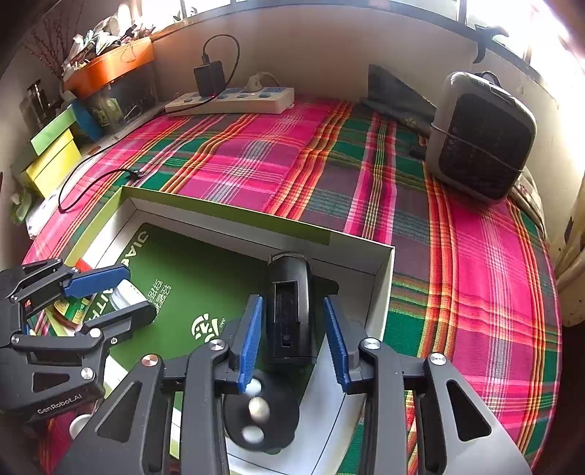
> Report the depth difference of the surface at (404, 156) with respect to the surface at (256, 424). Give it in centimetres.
15.5
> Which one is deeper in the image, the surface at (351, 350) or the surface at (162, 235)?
surface at (162, 235)
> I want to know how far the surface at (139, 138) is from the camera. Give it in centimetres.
31.3
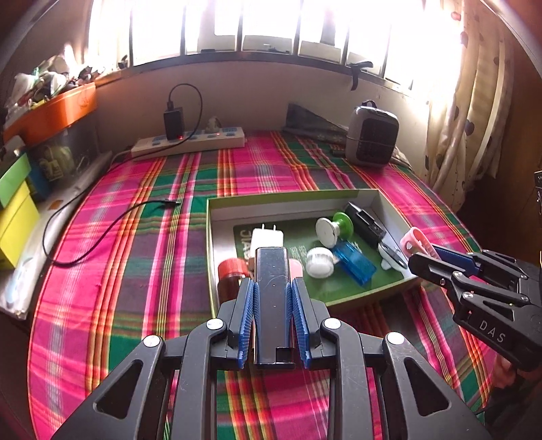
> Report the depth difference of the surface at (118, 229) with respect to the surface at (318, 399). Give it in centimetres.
10.6
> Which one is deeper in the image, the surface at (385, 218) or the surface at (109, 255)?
surface at (385, 218)
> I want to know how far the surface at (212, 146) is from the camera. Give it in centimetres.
40.2
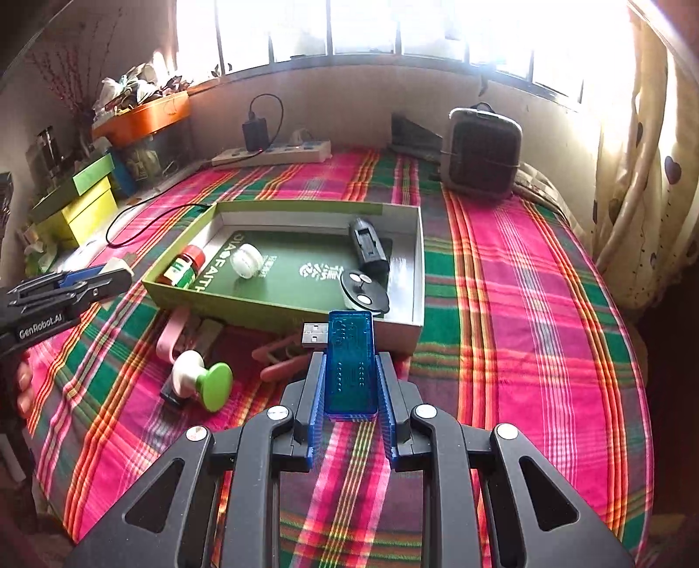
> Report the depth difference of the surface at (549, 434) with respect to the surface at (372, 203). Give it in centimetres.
-13.4
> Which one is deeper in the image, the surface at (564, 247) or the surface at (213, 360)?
surface at (564, 247)
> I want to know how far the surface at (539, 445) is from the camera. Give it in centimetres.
12.4
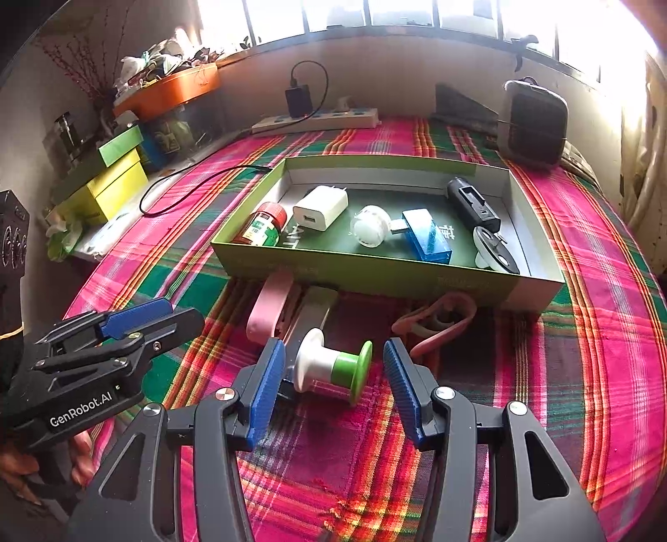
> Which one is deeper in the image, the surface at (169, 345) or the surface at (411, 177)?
surface at (411, 177)
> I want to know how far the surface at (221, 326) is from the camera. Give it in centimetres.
16.6
